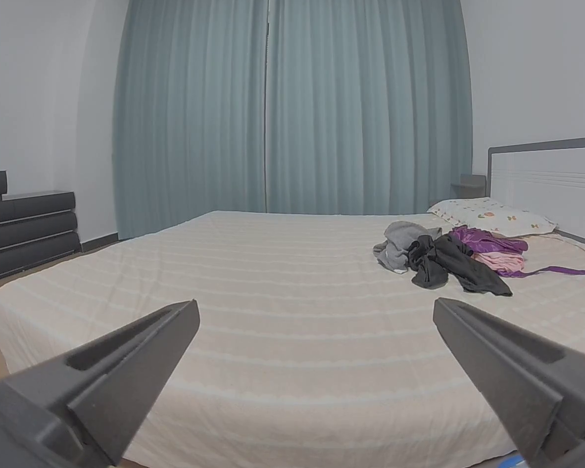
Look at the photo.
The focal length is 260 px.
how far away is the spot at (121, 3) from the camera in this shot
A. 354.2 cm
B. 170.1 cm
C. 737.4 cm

B

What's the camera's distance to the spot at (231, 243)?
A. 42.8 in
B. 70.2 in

A

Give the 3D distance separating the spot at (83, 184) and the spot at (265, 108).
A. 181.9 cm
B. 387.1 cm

A

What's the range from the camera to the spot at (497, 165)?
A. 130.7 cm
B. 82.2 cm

A

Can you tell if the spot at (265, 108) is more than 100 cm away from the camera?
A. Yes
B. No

A

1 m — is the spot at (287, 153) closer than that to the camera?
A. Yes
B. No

B

